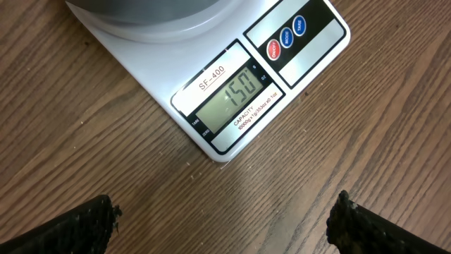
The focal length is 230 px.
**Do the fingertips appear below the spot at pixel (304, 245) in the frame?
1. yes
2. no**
2

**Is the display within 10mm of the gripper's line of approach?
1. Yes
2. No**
2

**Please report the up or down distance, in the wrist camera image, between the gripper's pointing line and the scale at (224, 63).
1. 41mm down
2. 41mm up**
2

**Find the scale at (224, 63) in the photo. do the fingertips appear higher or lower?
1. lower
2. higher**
1

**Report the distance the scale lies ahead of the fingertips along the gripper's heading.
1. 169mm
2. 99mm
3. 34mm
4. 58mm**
2

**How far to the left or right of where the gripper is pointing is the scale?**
1mm left

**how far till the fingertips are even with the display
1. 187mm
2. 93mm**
2

